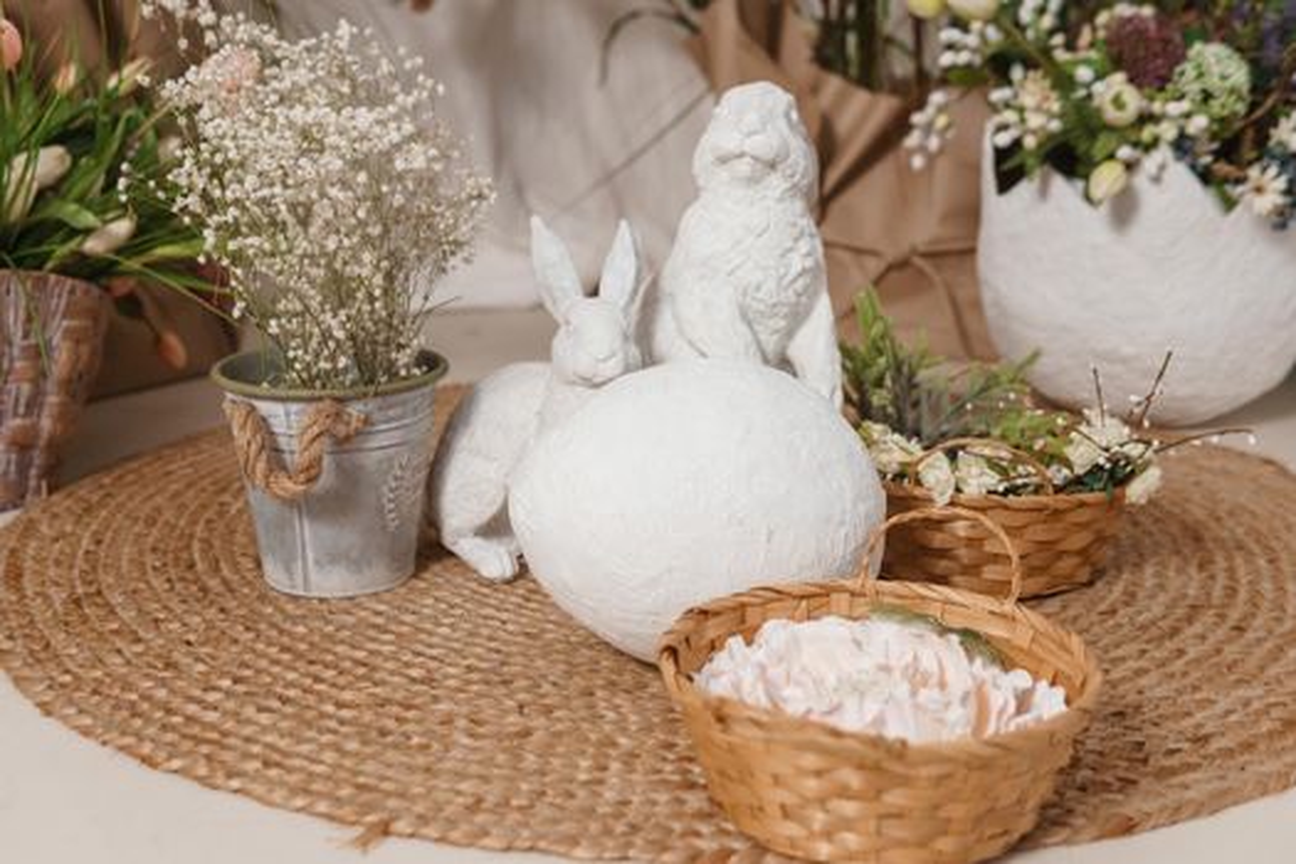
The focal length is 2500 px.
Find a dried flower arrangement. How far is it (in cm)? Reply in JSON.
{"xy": [986, 420], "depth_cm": 196.6}
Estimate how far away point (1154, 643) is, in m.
1.793
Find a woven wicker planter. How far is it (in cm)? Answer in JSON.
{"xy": [1025, 522], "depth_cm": 183.8}
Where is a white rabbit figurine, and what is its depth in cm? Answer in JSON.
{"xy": [531, 401], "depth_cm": 190.3}
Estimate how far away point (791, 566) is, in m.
1.674
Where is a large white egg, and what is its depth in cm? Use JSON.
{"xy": [692, 494], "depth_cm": 165.7}
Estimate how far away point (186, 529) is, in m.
2.027
